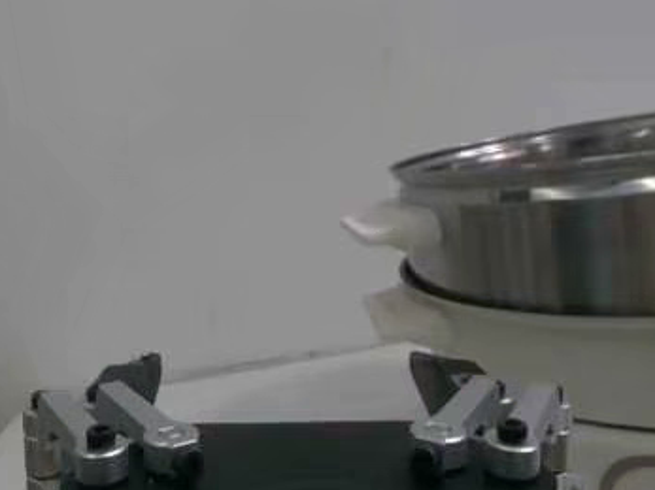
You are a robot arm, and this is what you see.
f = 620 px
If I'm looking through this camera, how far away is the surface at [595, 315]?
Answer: 0.30 m
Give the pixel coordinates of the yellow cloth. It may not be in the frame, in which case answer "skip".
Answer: skip
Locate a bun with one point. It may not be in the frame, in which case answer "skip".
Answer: skip
